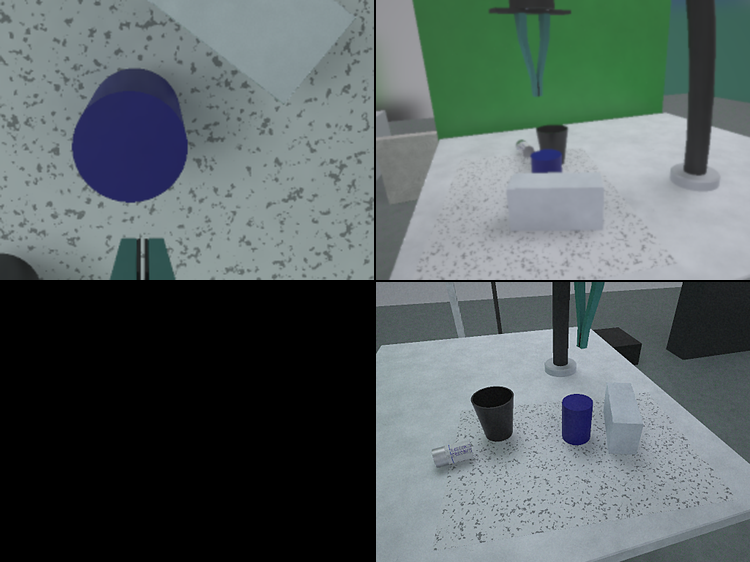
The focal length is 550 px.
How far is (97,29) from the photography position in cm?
32.3

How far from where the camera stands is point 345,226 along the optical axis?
365mm

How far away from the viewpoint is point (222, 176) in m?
0.35

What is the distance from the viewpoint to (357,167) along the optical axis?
0.35 m

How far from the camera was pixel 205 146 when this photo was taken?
0.34m

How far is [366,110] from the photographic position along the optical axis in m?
0.34
